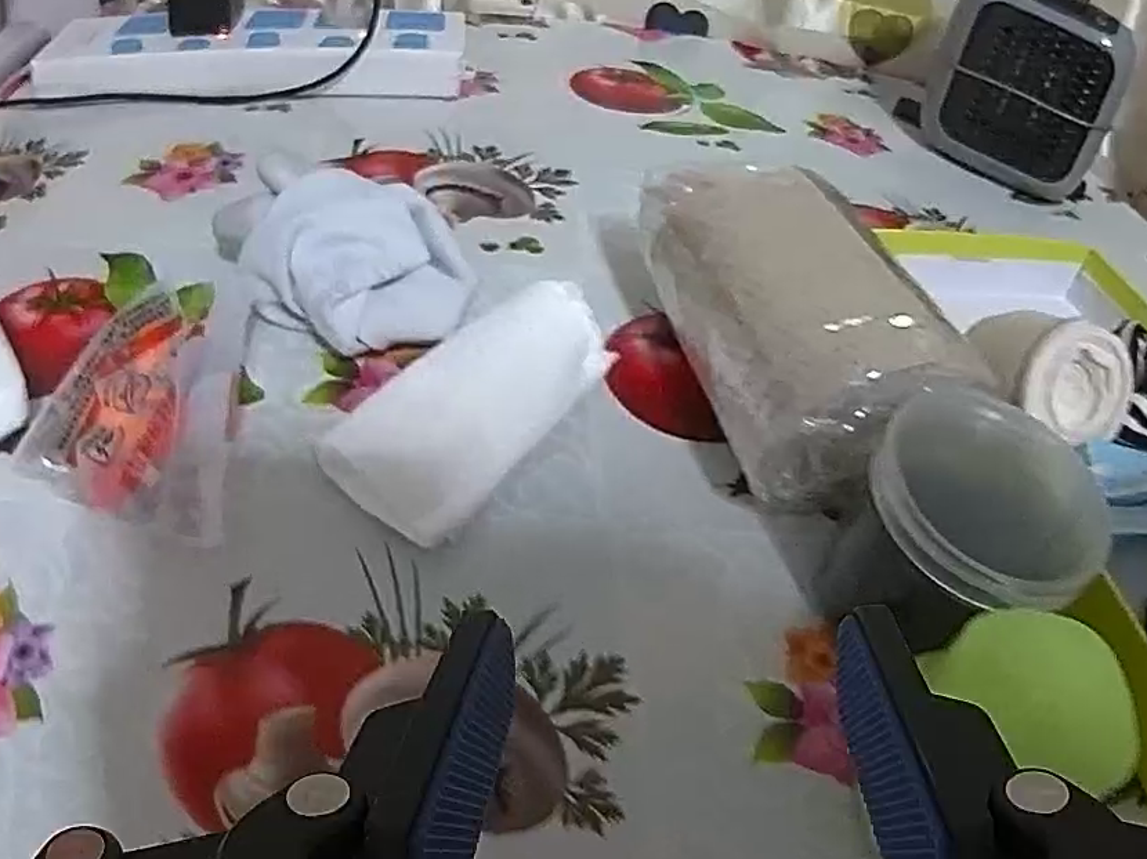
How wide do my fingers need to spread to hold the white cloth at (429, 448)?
About 4.4 centimeters.
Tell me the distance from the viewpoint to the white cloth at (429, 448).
About 24.2 centimeters.
